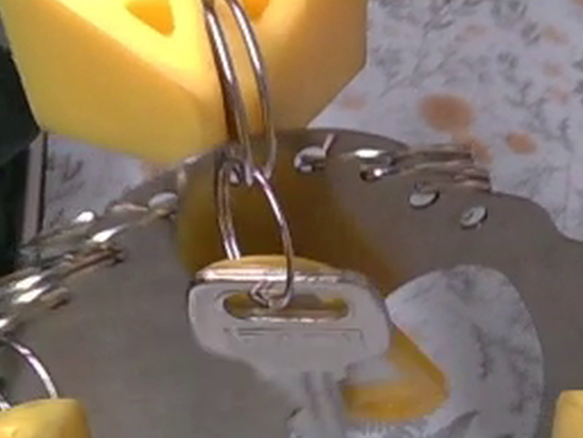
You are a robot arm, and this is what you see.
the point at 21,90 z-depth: 42 centimetres
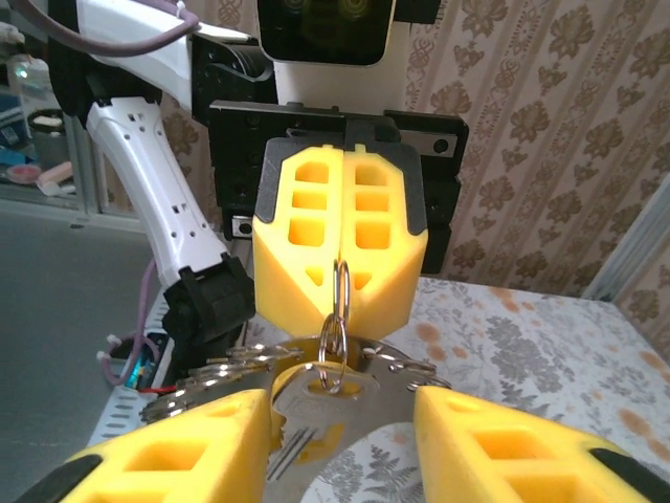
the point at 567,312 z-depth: 76 centimetres
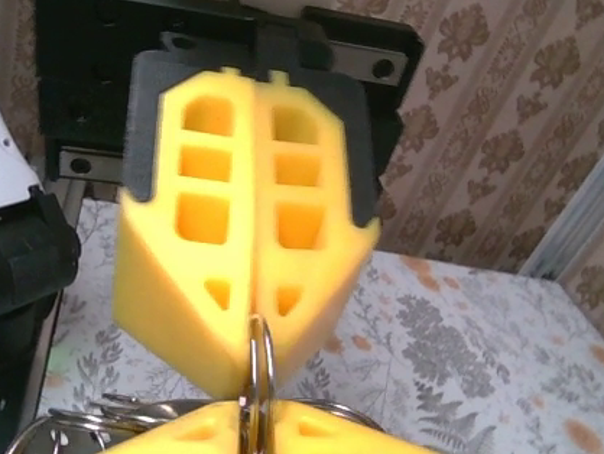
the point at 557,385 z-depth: 69 centimetres
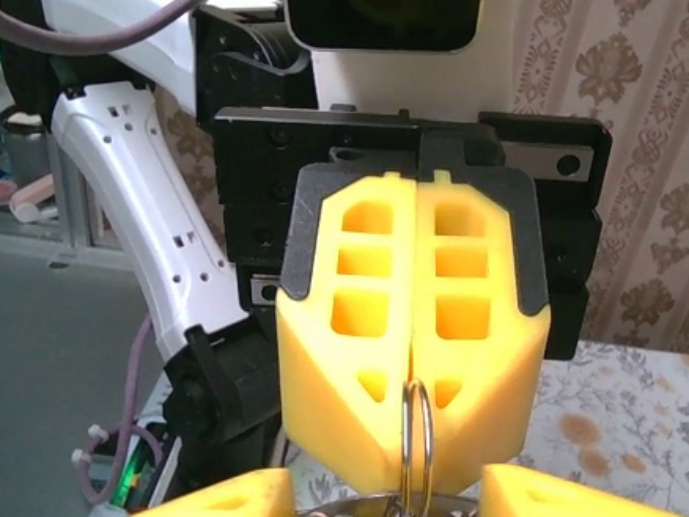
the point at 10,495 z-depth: 46 centimetres
